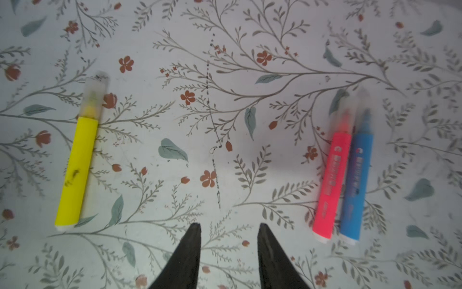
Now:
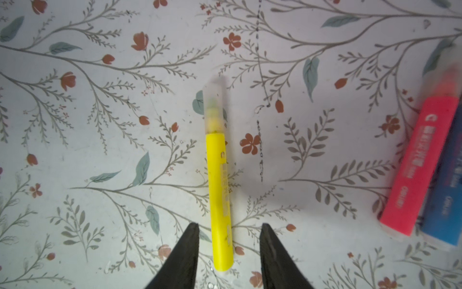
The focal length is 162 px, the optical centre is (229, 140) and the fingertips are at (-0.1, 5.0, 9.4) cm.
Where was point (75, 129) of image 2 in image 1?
[51, 181]
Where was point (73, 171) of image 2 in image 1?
[51, 220]
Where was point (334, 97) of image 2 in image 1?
[269, 136]
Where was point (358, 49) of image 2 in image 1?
[283, 99]
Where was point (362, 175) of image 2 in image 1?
[295, 194]
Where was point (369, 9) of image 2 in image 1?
[288, 69]
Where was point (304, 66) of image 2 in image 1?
[245, 113]
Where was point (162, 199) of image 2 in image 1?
[136, 234]
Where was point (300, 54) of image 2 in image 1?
[241, 105]
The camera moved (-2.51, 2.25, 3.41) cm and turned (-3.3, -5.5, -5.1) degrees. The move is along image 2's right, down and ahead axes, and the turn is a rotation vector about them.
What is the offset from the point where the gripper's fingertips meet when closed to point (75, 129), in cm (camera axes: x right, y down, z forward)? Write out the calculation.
Same point in image 1: (51, 181)
Lens distortion: small, but non-square pixels can throw off triangulation
Estimated depth ≈ 14.3 cm
Right of the camera = (x - centre x) * depth / focal length = (75 - 229) * 14.3 / 162 = -13.6 cm
Down from the camera = (y - centre y) * depth / focal length = (129 - 140) * 14.3 / 162 = -1.0 cm
From the fingertips = (right, down, depth) - fingertips = (-13.6, -1.0, 14.3) - (-0.1, 5.0, 9.4) = (-13.5, -6.0, 4.9) cm
Between the fingers? no
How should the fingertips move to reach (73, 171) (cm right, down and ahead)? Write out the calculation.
Same point in image 1: (51, 220)
Lens distortion: small, but non-square pixels can throw off triangulation
Estimated depth ≈ 14.2 cm
Right of the camera ≈ -13.8 cm
Down from the camera ≈ 2.5 cm
From the fingertips = (right, down, depth) - fingertips = (-13.8, 2.5, 14.2) - (-0.1, 5.0, 9.4) = (-13.7, -2.5, 4.8) cm
Between the fingers? no
